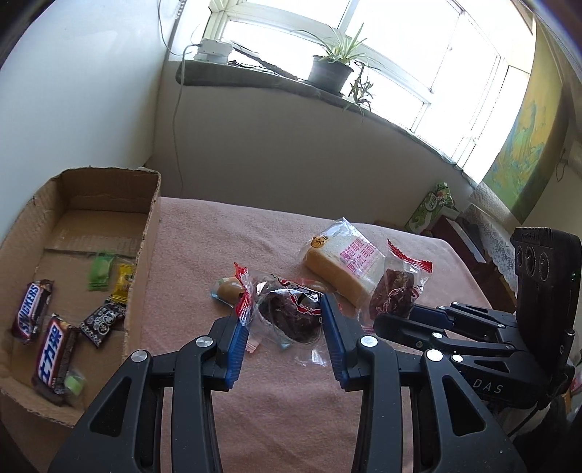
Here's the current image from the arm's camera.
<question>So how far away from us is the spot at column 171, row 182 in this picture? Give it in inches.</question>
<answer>Close to 26.4 in.</answer>
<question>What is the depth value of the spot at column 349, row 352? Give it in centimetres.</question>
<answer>Depth: 7.2 cm.</answer>
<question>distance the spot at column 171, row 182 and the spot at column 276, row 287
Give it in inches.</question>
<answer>28.0 in or so.</answer>
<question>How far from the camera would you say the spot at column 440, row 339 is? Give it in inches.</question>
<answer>Close to 4.1 in.</answer>
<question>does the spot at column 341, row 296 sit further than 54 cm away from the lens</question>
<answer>Nope.</answer>
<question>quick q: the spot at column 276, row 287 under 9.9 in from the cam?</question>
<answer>Yep.</answer>
